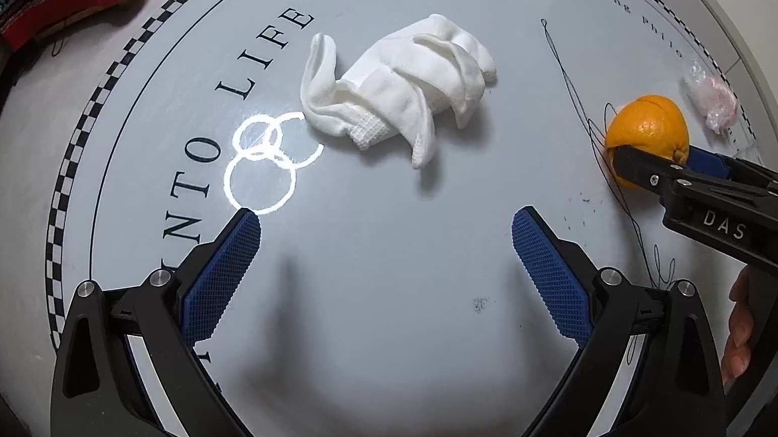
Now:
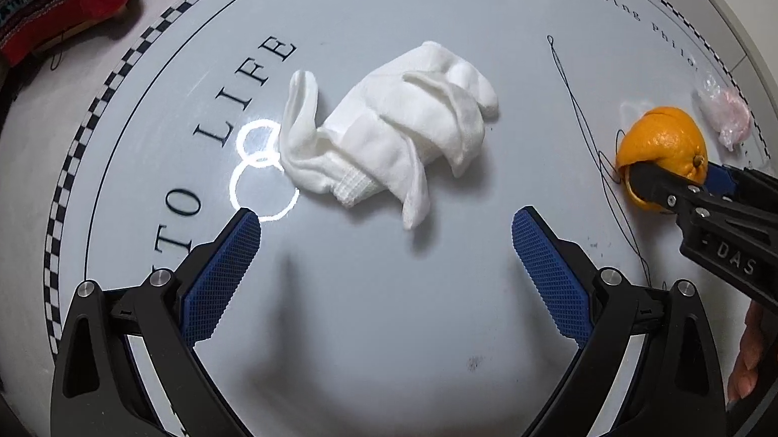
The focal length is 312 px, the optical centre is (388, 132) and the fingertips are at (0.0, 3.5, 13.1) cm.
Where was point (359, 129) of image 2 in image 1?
[374, 80]
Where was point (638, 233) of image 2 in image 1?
[628, 200]
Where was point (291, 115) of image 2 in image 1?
[312, 69]
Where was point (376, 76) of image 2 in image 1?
[389, 39]
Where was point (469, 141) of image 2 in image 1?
[471, 91]
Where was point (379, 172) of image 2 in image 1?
[392, 116]
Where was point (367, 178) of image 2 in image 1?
[381, 121]
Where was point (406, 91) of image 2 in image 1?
[416, 49]
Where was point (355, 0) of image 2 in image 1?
out of view
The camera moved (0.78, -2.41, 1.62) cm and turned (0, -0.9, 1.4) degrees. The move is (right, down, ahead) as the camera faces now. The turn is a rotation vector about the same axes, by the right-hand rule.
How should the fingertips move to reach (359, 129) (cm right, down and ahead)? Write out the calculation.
Match in image 1: (374, 80)
Lens distortion: small
Without the rotation = (374, 80) rotated by (0, 0.9, -1.4) degrees = (378, 80)
Shift in y = 80 - 129 = -49 px
Pixels from centre = 80 - 132 = -52 px
Depth = (focal length × move down - pixels from centre × move ahead) / shift = (312 × (-2.41) - (-52) × 1.62) / (-49) = (-751.92 - (-84.24)) / (-49) = -667.68 / (-49) = 13.6 cm
Right of the camera = (x - centre x) × depth / focal length = (359 - 388) × 13.6 / 312 = -1.3 cm
Down from the camera = (y - centre y) × depth / focal length = (129 - 132) × 13.6 / 312 = -0.1 cm
Offset = (right, down, depth) - fingertips = (-1.3, -0.1, 13.6) - (0.0, 3.5, 13.1) = (-1.3, -3.6, 0.5) cm
Between the fingers? no
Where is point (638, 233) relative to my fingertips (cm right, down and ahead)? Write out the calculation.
Match in image 1: (628, 200)
Lens distortion: too large to triangulate
Estimated depth ≈ 13.6 cm
Right of the camera ≈ 15.2 cm
Down from the camera ≈ 6.2 cm
Offset = (right, down, depth) - fingertips = (15.2, 6.2, 13.6) - (0.0, 3.5, 13.1) = (15.2, 2.7, 0.5) cm
Between the fingers? no
